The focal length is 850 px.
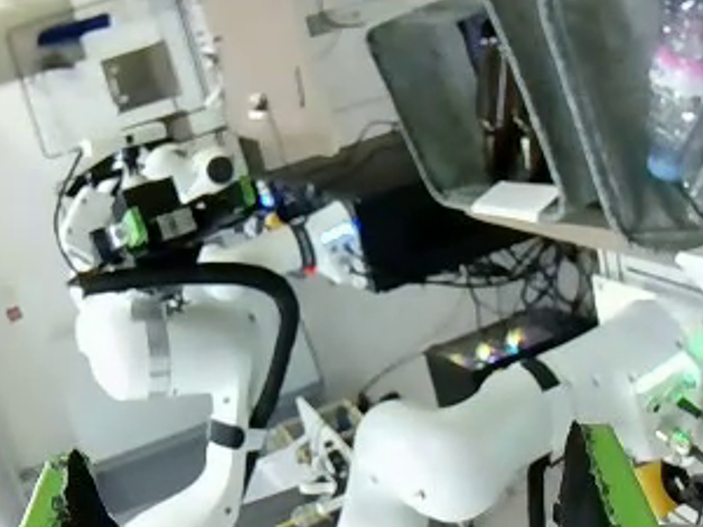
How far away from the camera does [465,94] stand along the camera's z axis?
91.8 centimetres

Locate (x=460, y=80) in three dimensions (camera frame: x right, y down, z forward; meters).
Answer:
(0.120, -0.199, 0.911)

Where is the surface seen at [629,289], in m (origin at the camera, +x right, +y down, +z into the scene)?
(0.348, 0.032, 1.030)

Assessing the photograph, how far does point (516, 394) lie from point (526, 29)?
43.0cm

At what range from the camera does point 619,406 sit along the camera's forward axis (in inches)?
37.27

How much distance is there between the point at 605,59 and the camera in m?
0.617

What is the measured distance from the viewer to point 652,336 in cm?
95.1

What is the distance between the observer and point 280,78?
2.079m

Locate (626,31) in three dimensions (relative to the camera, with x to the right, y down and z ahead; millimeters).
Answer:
(210, -175, 607)

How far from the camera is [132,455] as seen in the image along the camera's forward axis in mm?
5675

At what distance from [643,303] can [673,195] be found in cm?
40.6

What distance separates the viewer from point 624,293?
1041mm

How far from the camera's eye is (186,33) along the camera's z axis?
5773 millimetres

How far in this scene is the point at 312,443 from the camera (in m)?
3.121

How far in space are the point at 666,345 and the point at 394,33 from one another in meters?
0.470
